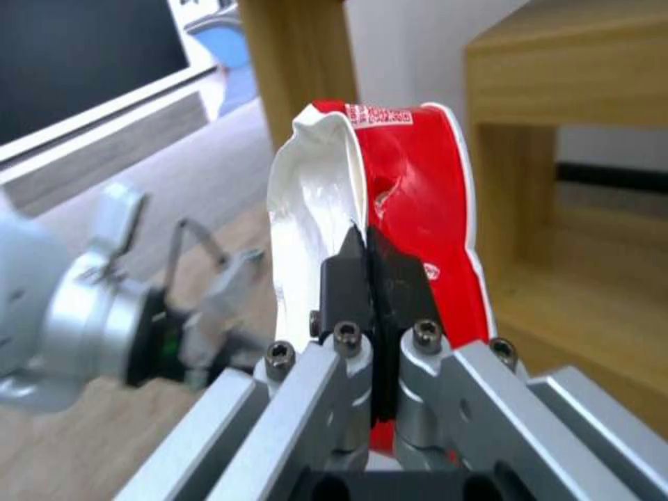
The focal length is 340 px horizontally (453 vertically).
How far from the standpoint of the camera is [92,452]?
875mm

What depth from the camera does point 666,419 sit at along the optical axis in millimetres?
518

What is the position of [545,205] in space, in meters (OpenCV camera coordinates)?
(0.527, -0.083, 0.831)

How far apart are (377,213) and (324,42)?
1117mm

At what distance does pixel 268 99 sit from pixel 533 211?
0.772 metres

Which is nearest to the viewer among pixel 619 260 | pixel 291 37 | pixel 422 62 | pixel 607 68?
pixel 607 68

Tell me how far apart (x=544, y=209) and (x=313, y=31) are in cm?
80.4

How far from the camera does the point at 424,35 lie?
130.6 centimetres

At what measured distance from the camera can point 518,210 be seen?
72.6 centimetres

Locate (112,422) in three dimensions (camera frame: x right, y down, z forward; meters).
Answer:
(-0.619, 0.361, 0.931)

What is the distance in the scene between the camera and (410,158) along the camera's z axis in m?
0.166

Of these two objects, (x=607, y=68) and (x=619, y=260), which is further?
(x=619, y=260)

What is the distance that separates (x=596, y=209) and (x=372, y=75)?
105.2 centimetres

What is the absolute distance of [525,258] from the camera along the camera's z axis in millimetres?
757

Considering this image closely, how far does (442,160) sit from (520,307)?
60.9cm

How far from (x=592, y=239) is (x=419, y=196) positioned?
78.7 centimetres

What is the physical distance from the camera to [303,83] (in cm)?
112.1

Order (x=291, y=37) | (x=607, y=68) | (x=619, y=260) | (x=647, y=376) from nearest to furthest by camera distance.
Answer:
1. (x=607, y=68)
2. (x=647, y=376)
3. (x=619, y=260)
4. (x=291, y=37)

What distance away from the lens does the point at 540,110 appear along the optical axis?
1.560 ft

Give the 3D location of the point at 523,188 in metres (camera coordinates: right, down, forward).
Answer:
(0.411, -0.100, 0.726)

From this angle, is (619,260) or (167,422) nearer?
(619,260)

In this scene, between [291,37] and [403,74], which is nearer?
[291,37]

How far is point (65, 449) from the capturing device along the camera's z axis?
2.984 feet
